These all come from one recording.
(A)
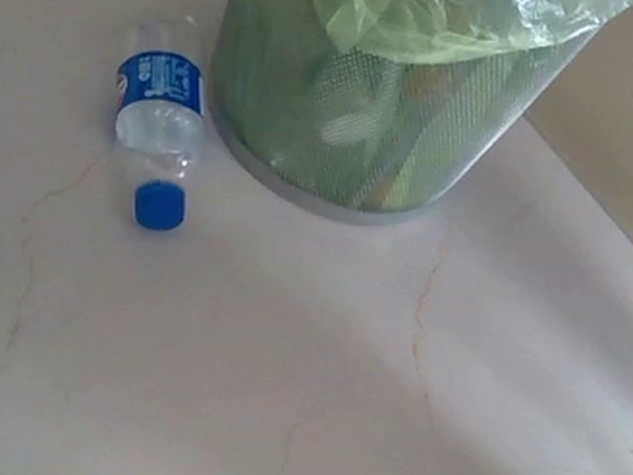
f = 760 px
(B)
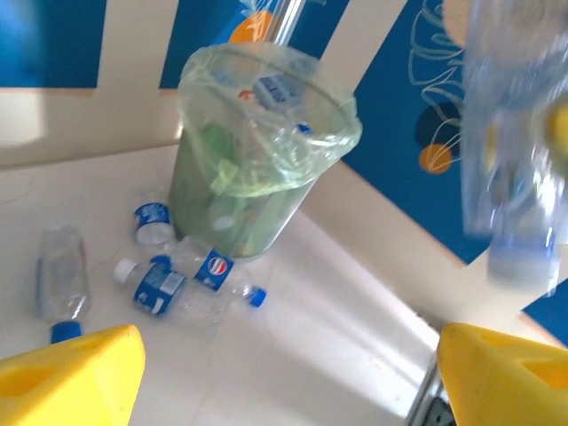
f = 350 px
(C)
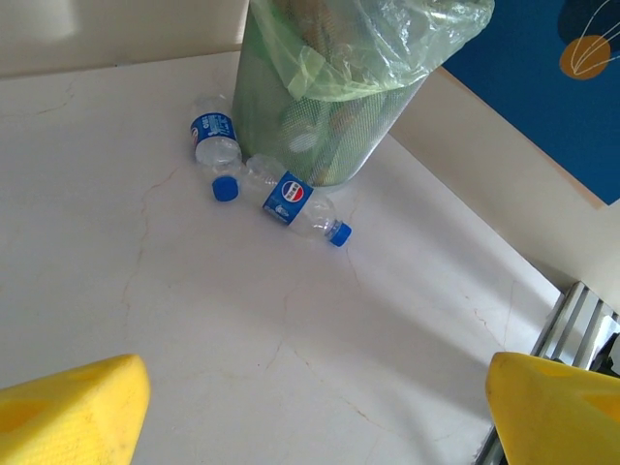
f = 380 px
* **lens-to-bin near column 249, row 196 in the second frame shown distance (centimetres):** 50.0
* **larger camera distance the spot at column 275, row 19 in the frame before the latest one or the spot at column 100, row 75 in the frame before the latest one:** spot at column 275, row 19 in the frame before the latest one
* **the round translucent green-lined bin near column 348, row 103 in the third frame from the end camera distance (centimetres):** 46.9
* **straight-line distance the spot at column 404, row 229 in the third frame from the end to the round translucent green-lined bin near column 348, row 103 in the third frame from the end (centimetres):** 14.8
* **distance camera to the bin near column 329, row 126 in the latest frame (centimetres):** 44.9
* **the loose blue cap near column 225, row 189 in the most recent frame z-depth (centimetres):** 46.3
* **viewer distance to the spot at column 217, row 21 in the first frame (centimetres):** 64.2
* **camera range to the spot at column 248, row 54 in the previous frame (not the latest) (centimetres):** 58.0
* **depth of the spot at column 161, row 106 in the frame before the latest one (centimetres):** 73.4
